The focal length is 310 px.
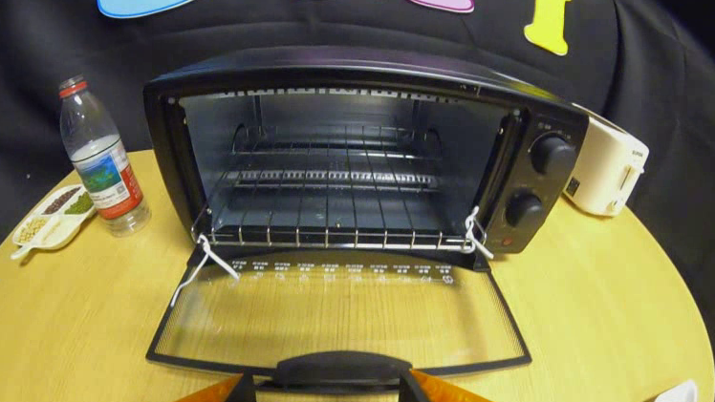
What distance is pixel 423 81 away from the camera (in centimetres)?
18.9

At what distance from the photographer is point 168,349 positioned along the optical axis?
0.186m

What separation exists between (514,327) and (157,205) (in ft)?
1.513

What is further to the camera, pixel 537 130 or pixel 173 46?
pixel 173 46

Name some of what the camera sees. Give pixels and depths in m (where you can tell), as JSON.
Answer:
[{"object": "white appliance", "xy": [607, 169]}, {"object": "door handle", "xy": [341, 370], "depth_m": 0.184}, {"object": "round wooden table", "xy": [588, 317], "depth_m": 0.239}, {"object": "water bottle", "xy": [102, 159]}, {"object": "wire rack", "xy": [330, 231]}, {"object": "divided snack dish", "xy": [53, 217]}]

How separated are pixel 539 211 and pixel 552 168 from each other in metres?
0.052

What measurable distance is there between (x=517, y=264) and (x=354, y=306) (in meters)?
0.192

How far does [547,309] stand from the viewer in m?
0.250

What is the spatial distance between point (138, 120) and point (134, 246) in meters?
0.422

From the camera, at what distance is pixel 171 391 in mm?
154

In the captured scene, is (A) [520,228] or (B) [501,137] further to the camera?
(A) [520,228]

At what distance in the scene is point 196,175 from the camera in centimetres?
23.6

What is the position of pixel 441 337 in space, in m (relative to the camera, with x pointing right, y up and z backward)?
(0.069, -0.121, -0.221)

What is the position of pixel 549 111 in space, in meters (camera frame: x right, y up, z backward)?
(0.151, 0.089, -0.206)

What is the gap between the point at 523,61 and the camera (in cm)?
58.6

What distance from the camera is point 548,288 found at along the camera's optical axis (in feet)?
0.905

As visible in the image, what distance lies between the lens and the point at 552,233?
369 mm

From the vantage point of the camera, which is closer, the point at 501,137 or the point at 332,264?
the point at 501,137
